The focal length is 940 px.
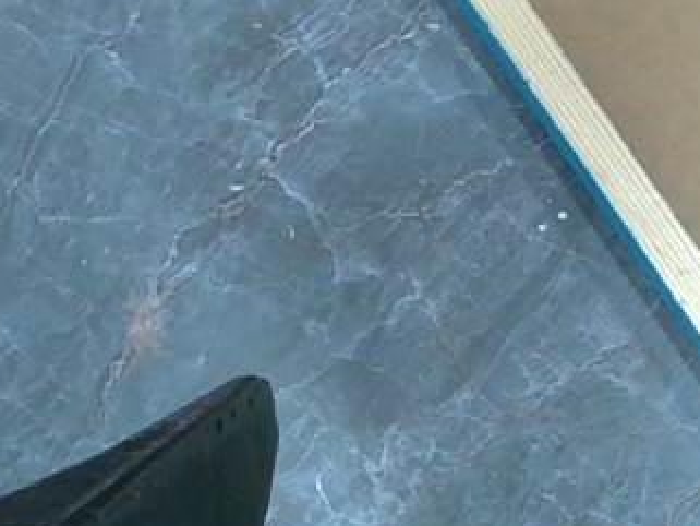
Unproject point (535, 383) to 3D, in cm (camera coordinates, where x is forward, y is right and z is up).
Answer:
(29.6, 5.9, -3.8)

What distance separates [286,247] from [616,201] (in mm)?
104

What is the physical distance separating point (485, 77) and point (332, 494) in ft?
0.46

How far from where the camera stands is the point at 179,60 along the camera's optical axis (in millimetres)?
311

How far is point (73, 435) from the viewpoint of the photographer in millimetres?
314

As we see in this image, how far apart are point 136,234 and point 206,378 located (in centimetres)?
4.9

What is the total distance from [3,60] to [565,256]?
18.3cm

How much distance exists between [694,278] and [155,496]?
0.21m

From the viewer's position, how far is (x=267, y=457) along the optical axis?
0.15 metres

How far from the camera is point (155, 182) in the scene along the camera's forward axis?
12.25 inches

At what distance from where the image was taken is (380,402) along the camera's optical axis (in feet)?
0.99

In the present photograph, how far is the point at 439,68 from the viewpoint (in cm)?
30.1

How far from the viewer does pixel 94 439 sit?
1.026 feet

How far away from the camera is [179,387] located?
0.31 m

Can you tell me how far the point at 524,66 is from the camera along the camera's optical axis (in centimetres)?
27.9

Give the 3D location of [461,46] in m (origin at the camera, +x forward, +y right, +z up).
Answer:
(0.300, 0.036, 0.069)

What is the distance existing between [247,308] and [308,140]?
5.6 cm

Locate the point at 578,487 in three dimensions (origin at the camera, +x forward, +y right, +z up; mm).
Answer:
(294, 73, -72)
